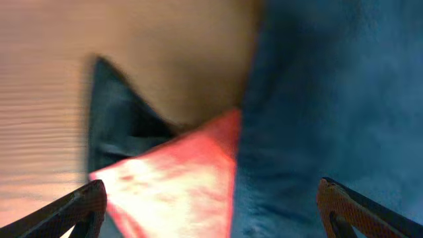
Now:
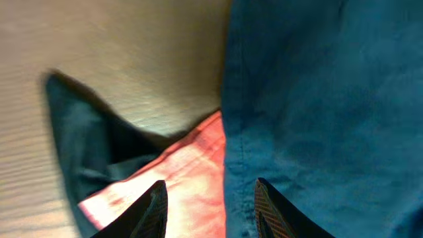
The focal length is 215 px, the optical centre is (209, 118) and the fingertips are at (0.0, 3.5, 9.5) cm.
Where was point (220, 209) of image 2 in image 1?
[223, 205]
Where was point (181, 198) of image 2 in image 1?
[188, 186]
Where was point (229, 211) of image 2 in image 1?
[235, 205]
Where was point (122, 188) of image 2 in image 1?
[135, 165]
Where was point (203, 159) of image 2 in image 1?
[211, 151]
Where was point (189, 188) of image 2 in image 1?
[197, 177]
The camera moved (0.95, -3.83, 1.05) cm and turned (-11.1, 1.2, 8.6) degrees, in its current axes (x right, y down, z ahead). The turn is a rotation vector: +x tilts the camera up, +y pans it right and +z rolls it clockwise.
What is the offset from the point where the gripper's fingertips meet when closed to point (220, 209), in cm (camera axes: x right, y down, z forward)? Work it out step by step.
Same point in image 1: (223, 205)
Lens distortion: small
With the camera's turn undone = (223, 205) rotated by (11.1, -1.2, -8.6) degrees = (227, 157)
Disparity in y = 157 - 209 = -52 px
Pixels from centre = 157 - 118 = 39 px
Depth = (focal length * move down - pixels from centre * move ahead) / disparity = (215 * (-3.83) - 39 * 1.05) / (-52) = (-823.45 - 40.95) / (-52) = -864.4 / (-52) = 16.6 cm
Right of the camera = (x - centre x) * depth / focal length = (220 - 209) * 16.6 / 215 = 0.8 cm
Down from the camera = (y - centre y) * depth / focal length = (209 - 118) * 16.6 / 215 = 7.0 cm
From the fingertips = (right, down, depth) - fingertips = (0.8, 7.0, 16.6) - (0.0, 3.5, 9.5) = (0.8, 3.5, 7.1) cm
Between the fingers? no
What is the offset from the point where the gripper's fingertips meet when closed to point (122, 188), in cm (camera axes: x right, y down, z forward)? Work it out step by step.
Same point in image 1: (135, 165)
Lens distortion: small
With the camera's turn undone = (135, 165) rotated by (11.1, -1.2, -8.6) degrees = (137, 134)
Disparity in y = 134 - 188 = -54 px
Pixels from centre = 134 - 118 = 16 px
Depth = (focal length * move down - pixels from centre * move ahead) / disparity = (215 * (-3.83) - 16 * 1.05) / (-54) = (-823.45 - 16.8) / (-54) = -840.25 / (-54) = 15.6 cm
Right of the camera = (x - centre x) * depth / focal length = (122 - 209) * 15.6 / 215 = -6.3 cm
Down from the camera = (y - centre y) * depth / focal length = (188 - 118) * 15.6 / 215 = 5.1 cm
From the fingertips = (right, down, depth) - fingertips = (-6.3, 5.1, 15.6) - (0.0, 3.5, 9.5) = (-6.3, 1.6, 6.1) cm
Between the fingers? no
